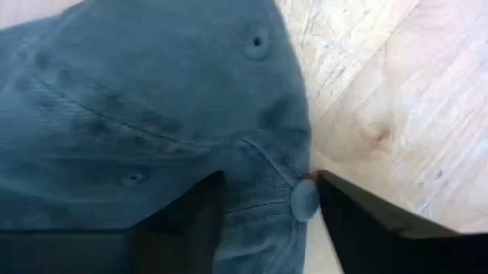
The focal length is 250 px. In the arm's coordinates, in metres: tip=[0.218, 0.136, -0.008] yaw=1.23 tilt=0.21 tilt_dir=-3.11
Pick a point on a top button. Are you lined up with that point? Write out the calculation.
Top button: pixel (306, 202)
Going straight down, the gripper lands at: (268, 180)
Gap right in the picture ≈ 0.016 m
Gap up in the picture ≈ -0.010 m
Picture right, in the arm's axes = (cos(yaw), sin(yaw)) = (cos(1.23), sin(1.23)) = (0.334, 0.942)
Picture up, in the arm's axes = (-sin(yaw), cos(yaw)) = (-0.942, 0.334)
Move = gap right × picture right + gap up × picture up = 0.016 × (0.334, 0.942) + (-0.010) × (-0.942, 0.334) = (0.015, 0.012) m
Goal = tip + move = (0.218, 0.136) + (0.015, 0.012) = (0.233, 0.148) m
Distance to move = √(0.015² + 0.012²) = 0.019 m
Lined up (within 0.02 m)? 0.019 < 0.02, so yes
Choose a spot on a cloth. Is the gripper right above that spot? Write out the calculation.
Cloth: pixel (153, 99)
Going straight down, the gripper lands at: (268, 180)
Gap right in the picture ≈ -0.049 m
Gap up in the picture ≈ 0.036 m
Picture right, in the arm's axes = (cos(yaw), sin(yaw)) = (cos(1.23), sin(1.23)) = (0.334, 0.942)
Picture up, in the arm's axes = (-sin(yaw), cos(yaw)) = (-0.942, 0.334)
Move = gap right × picture right + gap up × picture up = -0.049 × (0.334, 0.942) + 0.036 × (-0.942, 0.334) = (-0.050, -0.034) m
Goal = tip + move = (0.218, 0.136) + (-0.050, -0.034) = (0.168, 0.102) m
Distance to move = √((-0.050)² + (-0.034)²) = 0.060 m
Lined up (within 0.02 m)? 0.060 ≥ 0.02, so no
